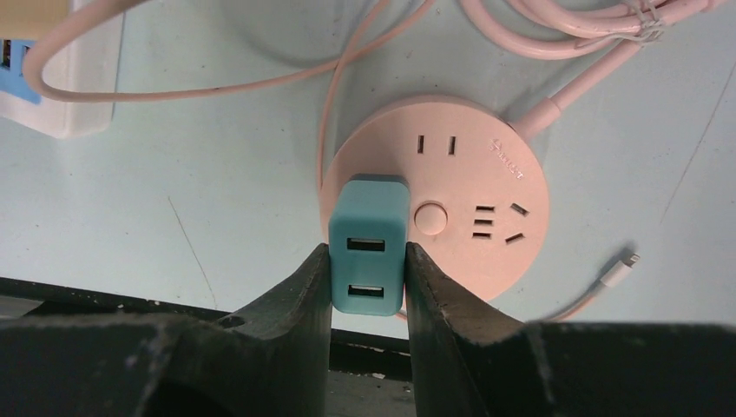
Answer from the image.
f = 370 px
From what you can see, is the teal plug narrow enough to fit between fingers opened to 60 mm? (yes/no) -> yes
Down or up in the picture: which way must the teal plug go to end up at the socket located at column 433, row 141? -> up
